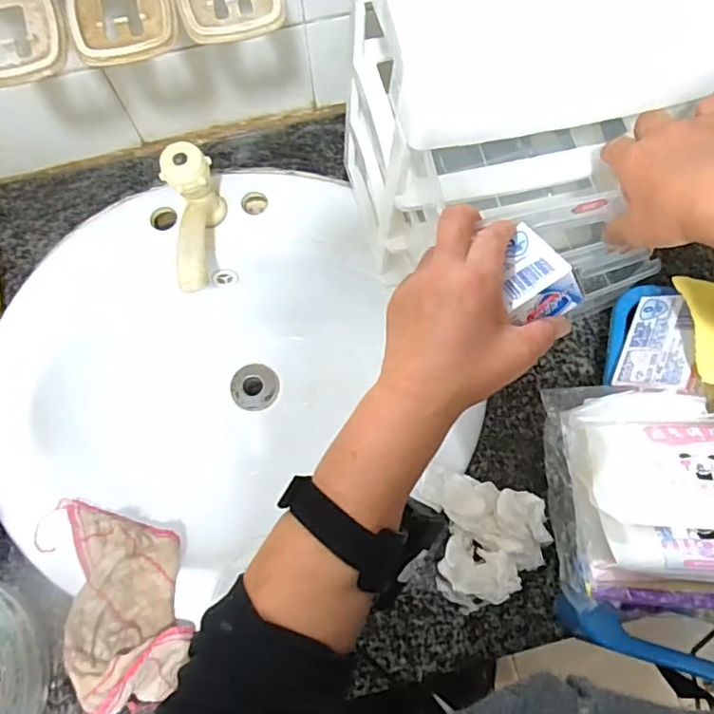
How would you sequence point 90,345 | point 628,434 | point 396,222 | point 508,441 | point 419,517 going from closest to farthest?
1. point 419,517
2. point 628,434
3. point 396,222
4. point 508,441
5. point 90,345

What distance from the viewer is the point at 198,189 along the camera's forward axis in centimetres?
53.3

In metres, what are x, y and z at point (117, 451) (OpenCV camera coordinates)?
(-0.250, 0.099, 0.581)

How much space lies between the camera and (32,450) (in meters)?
0.52

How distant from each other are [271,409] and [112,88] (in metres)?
0.38

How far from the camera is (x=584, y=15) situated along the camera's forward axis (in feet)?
1.42

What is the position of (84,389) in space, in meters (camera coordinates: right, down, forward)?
(-0.282, 0.034, 0.576)

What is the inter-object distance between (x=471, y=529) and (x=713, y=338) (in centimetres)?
24.8

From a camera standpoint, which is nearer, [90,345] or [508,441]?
[508,441]

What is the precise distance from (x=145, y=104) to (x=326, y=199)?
21.1 centimetres

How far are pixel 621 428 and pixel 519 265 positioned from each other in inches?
6.58

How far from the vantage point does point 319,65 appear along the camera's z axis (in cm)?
59.8

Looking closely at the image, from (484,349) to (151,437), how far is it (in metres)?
0.42

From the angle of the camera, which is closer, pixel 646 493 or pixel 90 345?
pixel 646 493

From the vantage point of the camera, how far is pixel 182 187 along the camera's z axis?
528 millimetres

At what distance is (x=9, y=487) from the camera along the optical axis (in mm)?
510

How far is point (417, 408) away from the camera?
320mm

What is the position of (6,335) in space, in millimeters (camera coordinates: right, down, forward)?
(-349, -21, 555)

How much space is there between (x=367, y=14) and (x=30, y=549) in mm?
531

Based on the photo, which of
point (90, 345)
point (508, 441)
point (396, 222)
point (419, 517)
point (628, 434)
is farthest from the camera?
point (90, 345)

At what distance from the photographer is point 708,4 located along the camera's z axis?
390 millimetres

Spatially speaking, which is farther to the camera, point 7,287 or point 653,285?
point 7,287

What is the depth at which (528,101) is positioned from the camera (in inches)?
17.99
